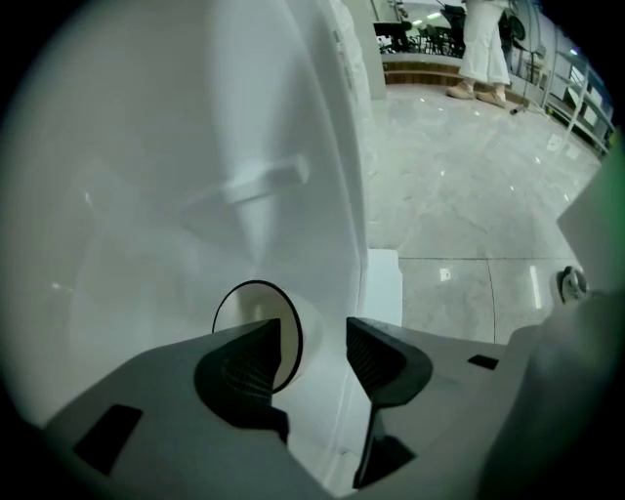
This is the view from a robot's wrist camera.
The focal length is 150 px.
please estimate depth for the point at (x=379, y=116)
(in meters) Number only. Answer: 0.504
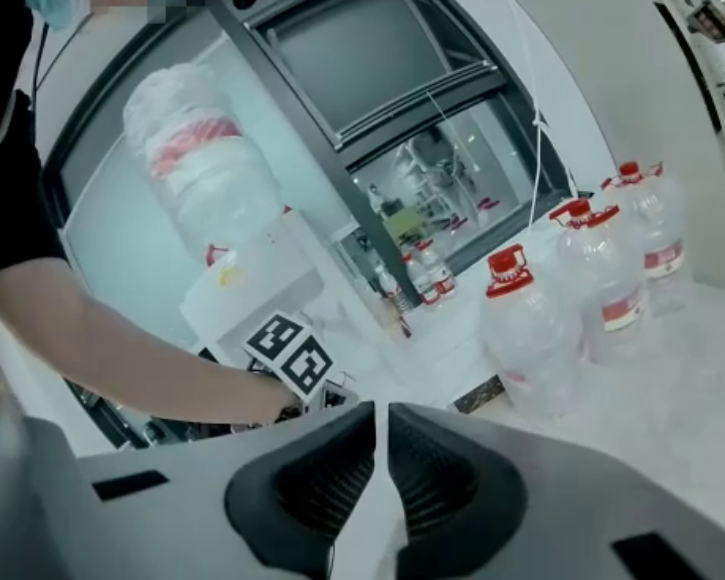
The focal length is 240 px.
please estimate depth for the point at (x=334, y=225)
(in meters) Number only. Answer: 1.018
